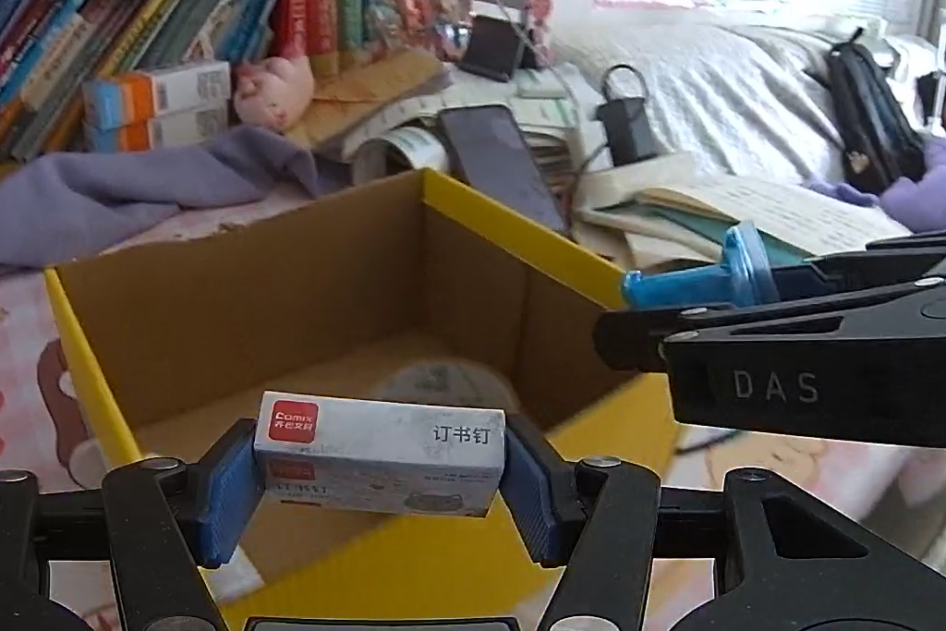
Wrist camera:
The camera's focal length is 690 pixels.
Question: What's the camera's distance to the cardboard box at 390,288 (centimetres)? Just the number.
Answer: 44.9

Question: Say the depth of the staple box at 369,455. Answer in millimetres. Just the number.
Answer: 125

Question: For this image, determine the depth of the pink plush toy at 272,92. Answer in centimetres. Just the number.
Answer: 68.1

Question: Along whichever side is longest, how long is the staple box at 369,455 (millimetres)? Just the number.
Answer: 46

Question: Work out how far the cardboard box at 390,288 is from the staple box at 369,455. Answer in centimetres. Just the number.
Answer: 32.5

